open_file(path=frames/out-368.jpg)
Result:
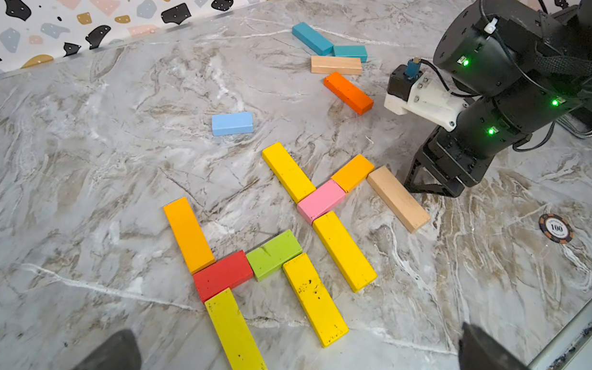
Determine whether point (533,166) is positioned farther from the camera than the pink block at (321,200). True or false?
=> true
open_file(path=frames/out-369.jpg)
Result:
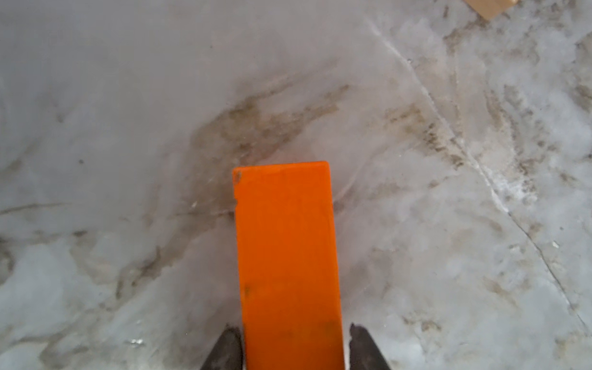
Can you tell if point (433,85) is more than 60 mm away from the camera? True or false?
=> true
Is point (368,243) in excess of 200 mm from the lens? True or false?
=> false
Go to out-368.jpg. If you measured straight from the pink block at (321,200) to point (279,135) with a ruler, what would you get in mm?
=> approximately 126 mm
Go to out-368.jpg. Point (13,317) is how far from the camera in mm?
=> approximately 343 mm
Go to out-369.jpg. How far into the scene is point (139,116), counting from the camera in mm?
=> approximately 99 mm
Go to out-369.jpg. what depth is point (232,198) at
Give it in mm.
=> approximately 106 mm
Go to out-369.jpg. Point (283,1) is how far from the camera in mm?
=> approximately 104 mm
